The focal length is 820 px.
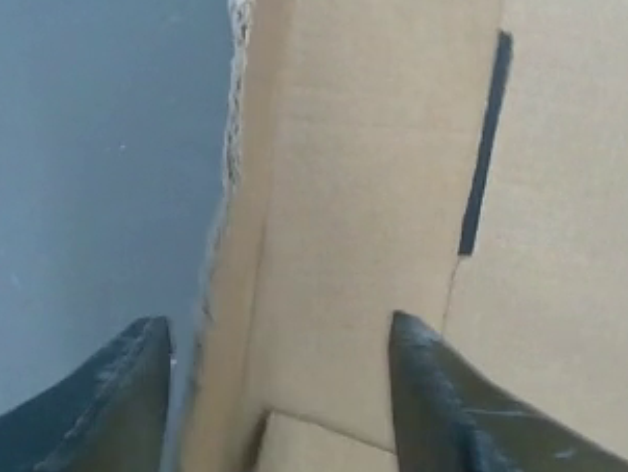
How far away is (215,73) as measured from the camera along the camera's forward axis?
11.14 inches

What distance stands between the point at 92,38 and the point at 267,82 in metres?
0.120

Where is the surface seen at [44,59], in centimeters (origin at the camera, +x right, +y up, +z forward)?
(-9.8, 6.4, 28.8)

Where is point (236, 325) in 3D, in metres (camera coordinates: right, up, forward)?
(-0.019, -0.022, 0.198)

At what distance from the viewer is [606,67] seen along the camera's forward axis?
0.198 metres

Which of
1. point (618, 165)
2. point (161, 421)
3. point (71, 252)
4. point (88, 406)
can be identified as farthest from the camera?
point (71, 252)

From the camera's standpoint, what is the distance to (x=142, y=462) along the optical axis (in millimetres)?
120

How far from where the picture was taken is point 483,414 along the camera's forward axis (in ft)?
0.322

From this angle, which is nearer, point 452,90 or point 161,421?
point 161,421

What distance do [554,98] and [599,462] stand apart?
0.132m

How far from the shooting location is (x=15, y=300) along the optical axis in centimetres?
25.7

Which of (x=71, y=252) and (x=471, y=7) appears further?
(x=71, y=252)

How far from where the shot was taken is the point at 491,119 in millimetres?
202

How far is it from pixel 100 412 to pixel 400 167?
120 millimetres

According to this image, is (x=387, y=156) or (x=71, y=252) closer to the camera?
(x=387, y=156)

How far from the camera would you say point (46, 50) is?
0.289 metres

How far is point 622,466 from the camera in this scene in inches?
3.26

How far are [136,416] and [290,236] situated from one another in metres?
0.092

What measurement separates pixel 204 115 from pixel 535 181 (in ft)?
0.401

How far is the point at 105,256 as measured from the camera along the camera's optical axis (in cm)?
26.1

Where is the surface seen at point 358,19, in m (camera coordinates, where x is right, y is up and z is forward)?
(0.011, 0.053, 0.199)

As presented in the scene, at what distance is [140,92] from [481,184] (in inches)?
5.30

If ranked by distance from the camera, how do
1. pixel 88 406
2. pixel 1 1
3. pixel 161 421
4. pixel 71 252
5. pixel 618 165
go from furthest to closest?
pixel 1 1
pixel 71 252
pixel 618 165
pixel 161 421
pixel 88 406
